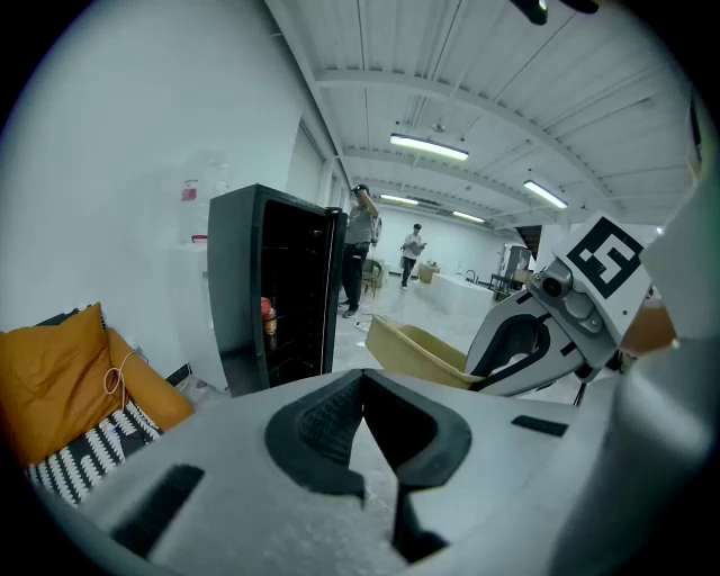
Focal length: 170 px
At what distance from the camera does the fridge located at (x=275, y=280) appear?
~83.7 centimetres
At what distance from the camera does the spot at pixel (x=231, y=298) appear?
~47.2 centimetres
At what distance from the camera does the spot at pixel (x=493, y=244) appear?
~515.2 centimetres
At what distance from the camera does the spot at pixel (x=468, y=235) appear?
~518.3 centimetres
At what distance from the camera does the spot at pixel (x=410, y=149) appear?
~259.6 centimetres
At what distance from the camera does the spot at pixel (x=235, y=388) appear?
~62.4 centimetres
